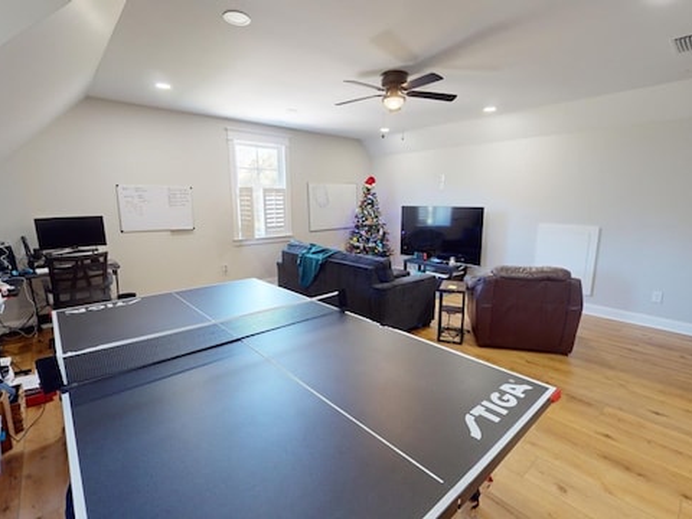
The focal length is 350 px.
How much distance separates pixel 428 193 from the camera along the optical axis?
250 inches

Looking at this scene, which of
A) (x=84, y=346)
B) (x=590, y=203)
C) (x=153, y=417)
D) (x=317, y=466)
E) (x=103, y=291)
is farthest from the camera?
(x=590, y=203)

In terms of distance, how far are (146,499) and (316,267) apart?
342 centimetres

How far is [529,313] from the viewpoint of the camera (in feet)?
11.1

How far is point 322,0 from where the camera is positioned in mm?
2070

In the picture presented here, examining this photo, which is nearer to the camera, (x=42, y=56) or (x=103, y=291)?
(x=42, y=56)

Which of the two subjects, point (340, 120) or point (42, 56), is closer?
point (42, 56)

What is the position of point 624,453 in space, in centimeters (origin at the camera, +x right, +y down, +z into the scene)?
(173, 120, 211)

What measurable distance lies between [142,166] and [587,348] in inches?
224

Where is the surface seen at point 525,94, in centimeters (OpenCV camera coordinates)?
(199, -183, 380)

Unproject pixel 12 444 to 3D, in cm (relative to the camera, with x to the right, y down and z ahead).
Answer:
(-210, 117, 225)

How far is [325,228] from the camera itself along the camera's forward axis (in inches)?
260

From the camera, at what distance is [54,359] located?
130 cm

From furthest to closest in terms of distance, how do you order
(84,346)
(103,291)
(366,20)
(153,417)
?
1. (103,291)
2. (366,20)
3. (84,346)
4. (153,417)

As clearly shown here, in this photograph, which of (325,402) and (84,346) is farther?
(84,346)

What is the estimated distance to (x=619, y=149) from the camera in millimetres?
4226

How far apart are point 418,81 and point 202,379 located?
2.73 meters

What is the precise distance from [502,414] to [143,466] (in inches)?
41.4

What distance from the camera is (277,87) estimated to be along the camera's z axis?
3.65 m

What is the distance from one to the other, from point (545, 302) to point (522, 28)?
2324 millimetres

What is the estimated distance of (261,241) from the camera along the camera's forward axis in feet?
19.1

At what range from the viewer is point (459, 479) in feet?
2.82

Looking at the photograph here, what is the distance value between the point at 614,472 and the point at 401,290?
7.07 ft
